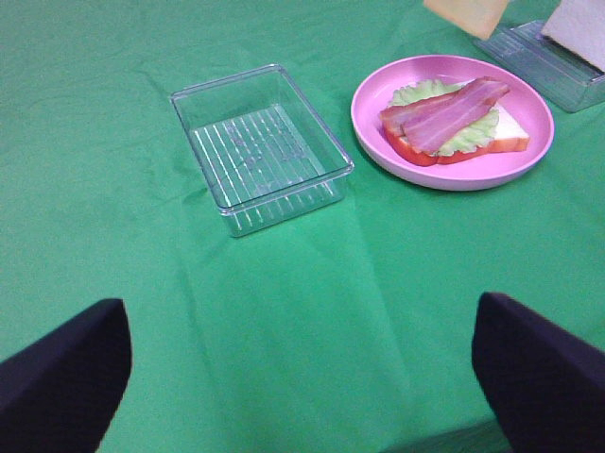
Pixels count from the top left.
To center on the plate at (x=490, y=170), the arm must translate right.
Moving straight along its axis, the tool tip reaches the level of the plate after 36 cm.
